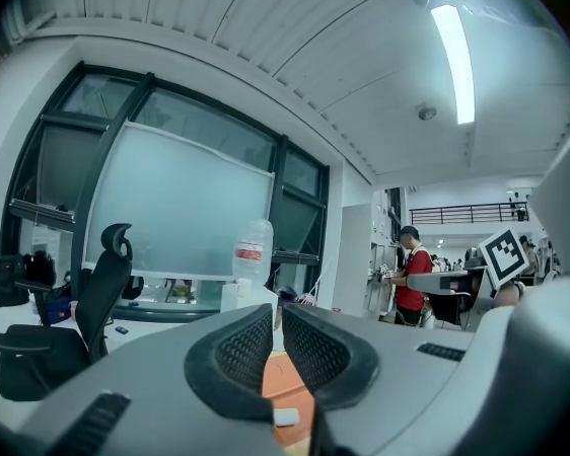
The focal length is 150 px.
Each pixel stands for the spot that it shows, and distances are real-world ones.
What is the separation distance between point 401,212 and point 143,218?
28.071 ft

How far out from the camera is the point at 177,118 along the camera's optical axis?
1.09 meters

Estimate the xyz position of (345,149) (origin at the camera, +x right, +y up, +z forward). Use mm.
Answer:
(933, 1199, 2153)

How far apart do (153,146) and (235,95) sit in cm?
93.4

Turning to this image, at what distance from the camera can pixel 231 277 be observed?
1.42 metres

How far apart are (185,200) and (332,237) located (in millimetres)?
1818

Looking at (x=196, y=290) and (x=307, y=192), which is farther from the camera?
(x=307, y=192)

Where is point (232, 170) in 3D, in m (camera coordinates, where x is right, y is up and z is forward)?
(-0.520, 0.584, 1.447)

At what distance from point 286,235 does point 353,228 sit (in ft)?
2.82

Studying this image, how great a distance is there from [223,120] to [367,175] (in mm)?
2589

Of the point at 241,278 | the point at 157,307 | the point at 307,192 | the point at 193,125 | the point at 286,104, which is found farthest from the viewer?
the point at 307,192

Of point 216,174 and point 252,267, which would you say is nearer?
point 252,267

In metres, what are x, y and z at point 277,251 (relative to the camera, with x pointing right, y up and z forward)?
(-0.083, -0.265, 1.684)

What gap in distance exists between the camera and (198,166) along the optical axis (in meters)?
1.22

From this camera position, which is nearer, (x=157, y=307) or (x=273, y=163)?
(x=157, y=307)

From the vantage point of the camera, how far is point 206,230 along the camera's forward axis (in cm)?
127.6

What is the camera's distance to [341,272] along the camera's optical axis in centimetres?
189.7

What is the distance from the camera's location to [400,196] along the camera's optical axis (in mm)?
6472

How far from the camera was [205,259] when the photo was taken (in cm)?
126.1

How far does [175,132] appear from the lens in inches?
43.23

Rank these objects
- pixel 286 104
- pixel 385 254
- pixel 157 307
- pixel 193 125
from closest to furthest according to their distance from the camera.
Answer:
pixel 157 307 < pixel 193 125 < pixel 286 104 < pixel 385 254

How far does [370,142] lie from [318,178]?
3.283 ft

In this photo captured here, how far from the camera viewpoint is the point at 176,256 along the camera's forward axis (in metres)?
1.10
